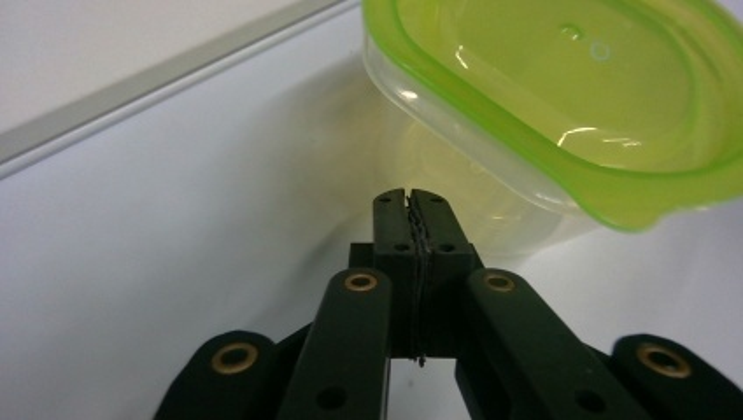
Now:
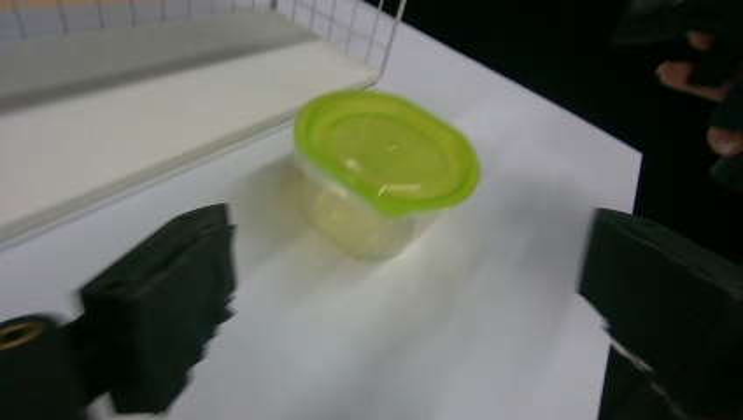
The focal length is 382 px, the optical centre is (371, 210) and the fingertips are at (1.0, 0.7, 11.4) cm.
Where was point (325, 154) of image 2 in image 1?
[427, 54]
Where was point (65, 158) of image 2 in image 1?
out of view
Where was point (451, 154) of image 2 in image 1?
[703, 71]
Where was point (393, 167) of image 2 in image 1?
[565, 82]
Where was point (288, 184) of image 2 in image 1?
[352, 112]
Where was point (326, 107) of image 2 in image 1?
out of view
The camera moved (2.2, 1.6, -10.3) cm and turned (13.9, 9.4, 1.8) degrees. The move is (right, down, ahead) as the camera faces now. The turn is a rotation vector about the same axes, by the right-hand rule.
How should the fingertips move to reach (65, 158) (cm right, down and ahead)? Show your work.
In image 1: out of view, so can't triangulate
Depth by eye ≈ 20.2 cm
Right of the camera ≈ -16.4 cm
Down from the camera ≈ -2.8 cm
Offset = (right, down, depth) − fingertips = (-16.4, -2.8, 20.2) − (1.0, 0.7, 11.4) = (-17.4, -3.5, 8.8) cm
Between the fingers? no
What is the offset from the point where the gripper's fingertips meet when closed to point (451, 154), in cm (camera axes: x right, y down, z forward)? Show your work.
In image 1: (703, 71)
Lens distortion: small
Without the rotation = (703, 71) rotated by (-13.9, -9.4, -1.8) degrees = (590, 171)
Parallax in x = 590 − 451 = 139 px
Pixels from centre = 590 − 371 = 219 px
Depth = (focal length × move right − pixels from centre × move ahead) / parallax = (382 × 2.2 − 219 × (-10.3)) / 139 = (840.4 − (-2255.7)) / 139 = 3096.1 / 139 = 22.3 cm
Right of the camera = (x − centre x) × depth / focal length = (451 − 371) × 22.3 / 382 = 4.7 cm
Down from the camera = (y − centre y) × depth / focal length = (154 − 210) × 22.3 / 382 = -3.3 cm
Offset = (right, down, depth) − fingertips = (4.7, -3.3, 22.3) − (1.0, 0.7, 11.4) = (3.7, -4.0, 10.9) cm
Between the fingers? no
